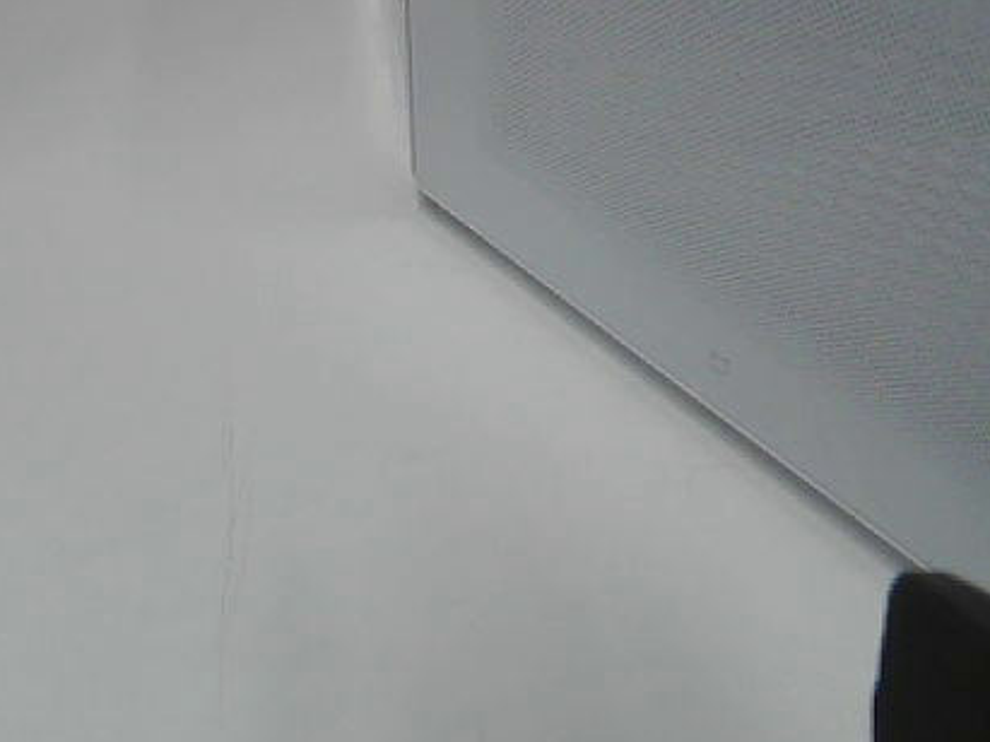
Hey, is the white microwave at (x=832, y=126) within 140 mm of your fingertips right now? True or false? false
